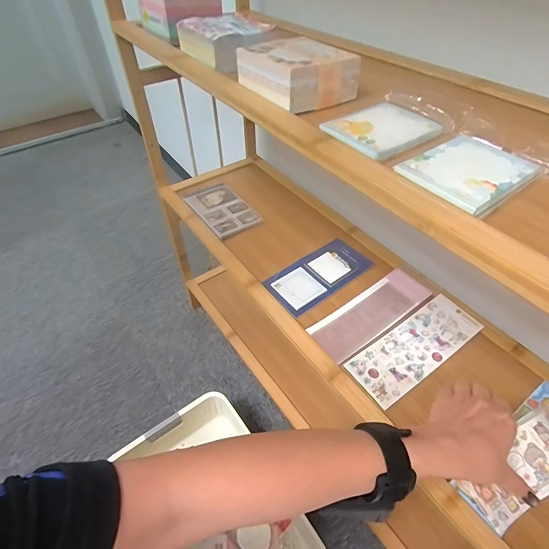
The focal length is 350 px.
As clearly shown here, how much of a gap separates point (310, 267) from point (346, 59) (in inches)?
11.93

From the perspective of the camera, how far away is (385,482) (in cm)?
27.1

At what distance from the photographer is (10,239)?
3.619ft

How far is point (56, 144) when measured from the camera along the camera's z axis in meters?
1.550

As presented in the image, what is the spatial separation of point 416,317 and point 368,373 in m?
0.114

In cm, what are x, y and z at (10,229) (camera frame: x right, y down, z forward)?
(-86.1, -14.6, 115.4)

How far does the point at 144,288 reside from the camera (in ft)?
3.334

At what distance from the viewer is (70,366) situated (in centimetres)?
84.3

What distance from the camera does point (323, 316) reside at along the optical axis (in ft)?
1.615

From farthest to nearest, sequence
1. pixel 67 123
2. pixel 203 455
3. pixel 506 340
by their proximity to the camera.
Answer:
pixel 67 123
pixel 506 340
pixel 203 455

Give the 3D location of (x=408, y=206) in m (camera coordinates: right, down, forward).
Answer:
(0.081, -0.041, 0.215)

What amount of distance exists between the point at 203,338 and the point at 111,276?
14.19 inches

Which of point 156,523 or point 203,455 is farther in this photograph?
point 203,455

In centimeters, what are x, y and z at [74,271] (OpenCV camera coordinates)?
(-59.9, -0.9, 105.6)

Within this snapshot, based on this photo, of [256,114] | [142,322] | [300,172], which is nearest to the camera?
[256,114]

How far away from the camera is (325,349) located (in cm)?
46.0

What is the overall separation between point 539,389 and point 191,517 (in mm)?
411

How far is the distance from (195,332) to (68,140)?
1217 millimetres

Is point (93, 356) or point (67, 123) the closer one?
point (93, 356)

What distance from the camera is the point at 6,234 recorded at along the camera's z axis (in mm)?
1134

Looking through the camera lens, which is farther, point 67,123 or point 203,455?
point 67,123

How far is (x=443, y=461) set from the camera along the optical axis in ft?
0.930

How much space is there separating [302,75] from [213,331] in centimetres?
73.1
